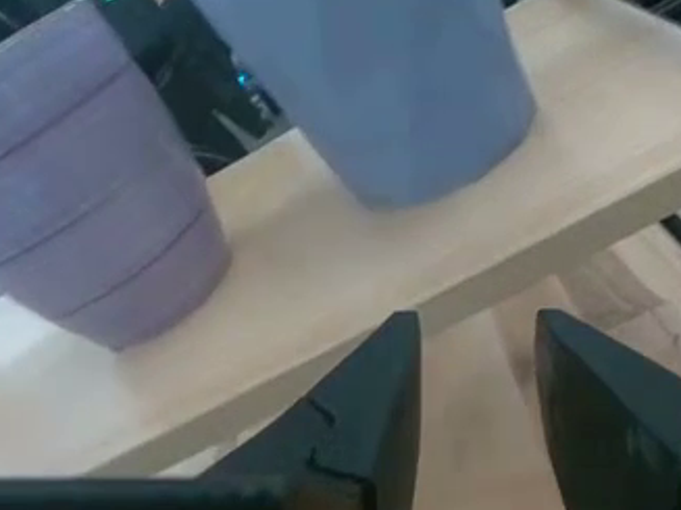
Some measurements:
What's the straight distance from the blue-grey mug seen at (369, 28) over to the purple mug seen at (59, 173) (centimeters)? 10.3 cm
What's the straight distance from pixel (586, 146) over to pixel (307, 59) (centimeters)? 8.5 cm
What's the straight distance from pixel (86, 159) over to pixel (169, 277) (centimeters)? 4.9 cm
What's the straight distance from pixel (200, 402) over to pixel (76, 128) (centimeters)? 9.0 cm
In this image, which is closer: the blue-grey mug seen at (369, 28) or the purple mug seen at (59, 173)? the blue-grey mug
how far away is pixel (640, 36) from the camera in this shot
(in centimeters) 22.4 cm
